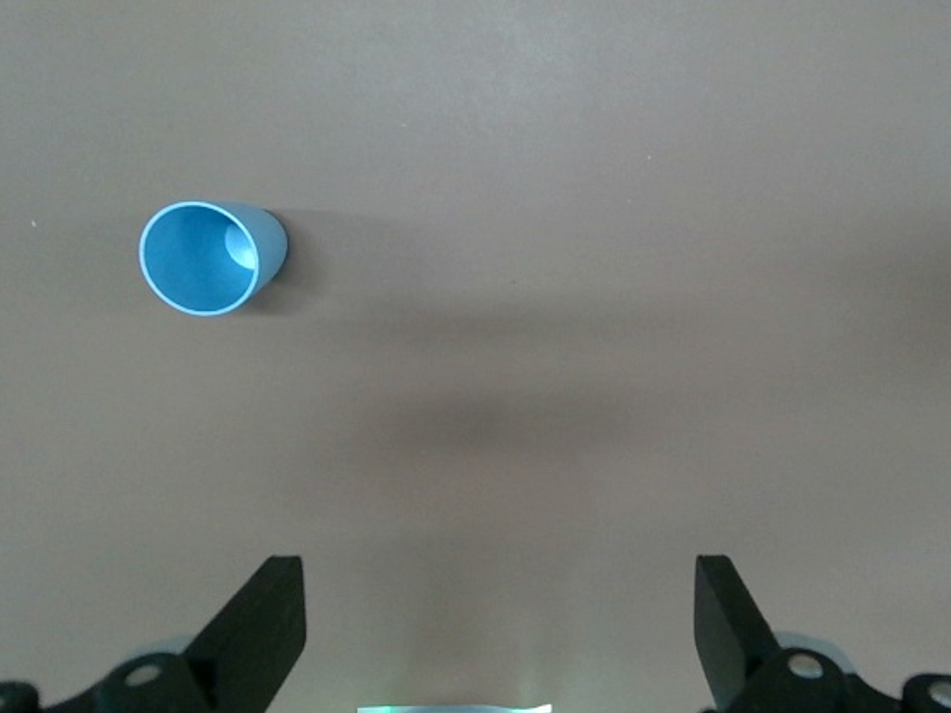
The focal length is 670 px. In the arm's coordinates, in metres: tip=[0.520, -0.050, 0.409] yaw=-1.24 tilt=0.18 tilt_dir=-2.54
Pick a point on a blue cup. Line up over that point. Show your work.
Blue cup: at (209, 255)
Spot straight below the gripper: (508, 266)
Error right in the picture ≈ -0.233 m
Error up in the picture ≈ 0.021 m
Picture right, in the arm's axes = (cos(yaw), sin(yaw)) = (cos(-1.24), sin(-1.24)) = (0.325, -0.946)
Picture up, in the arm's axes = (-sin(yaw), cos(yaw)) = (0.946, 0.325)
Move = error right * picture right + error up * picture up = -0.233 * (0.325, -0.946) + 0.021 * (0.946, 0.325) = (-0.056, 0.227) m
New position = tip + move = (0.520, -0.050) + (-0.056, 0.227) = (0.464, 0.177) m
Length of the move = sqrt((-0.056)^2 + 0.227^2) = 0.234 m
Lined up to begin with (within 0.02 m)? 0.234 >= 0.02, so no
